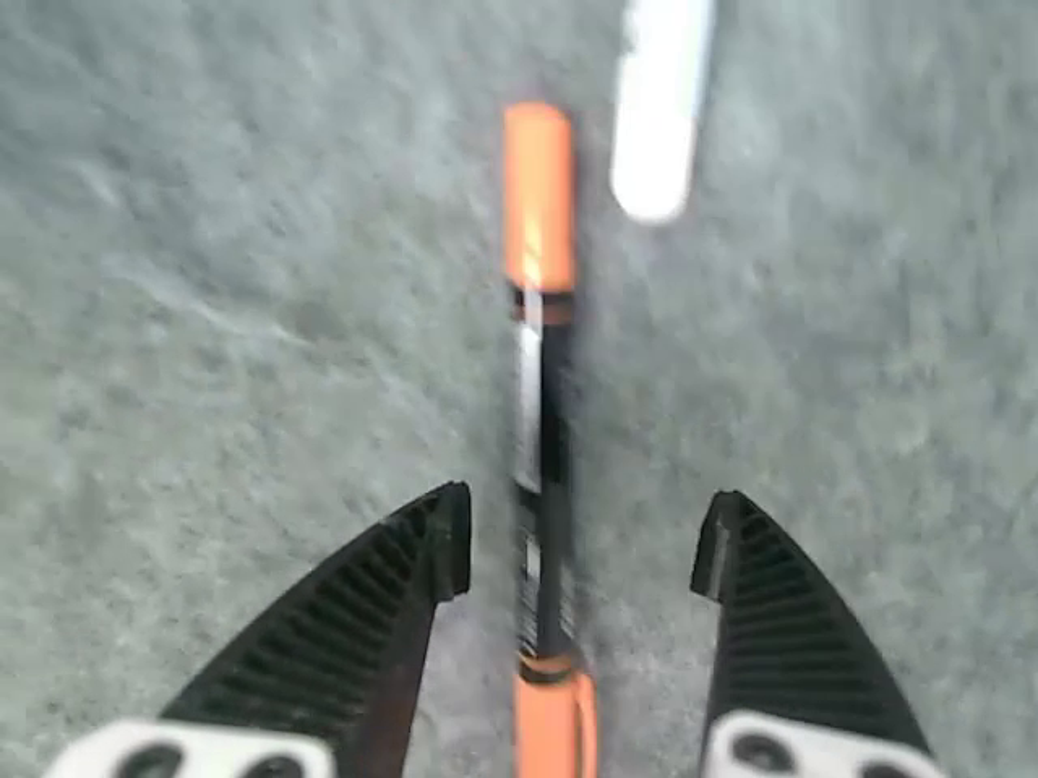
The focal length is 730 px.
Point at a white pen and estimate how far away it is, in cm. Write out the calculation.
Location: (660, 98)
Endpoints: (615, 104), (702, 114)
Apparent size = √((702 − 615)² + (114 − 104)²) = 88 px
Physical size ≈ 1.5 cm
Depth = focal length × physical size / apparent size = 730 × 1.5 / 88 = 12.4 cm
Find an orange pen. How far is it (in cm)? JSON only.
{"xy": [534, 324], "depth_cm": 12.5}
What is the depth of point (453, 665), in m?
0.150
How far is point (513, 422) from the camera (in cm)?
13.7
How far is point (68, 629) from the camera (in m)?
0.144
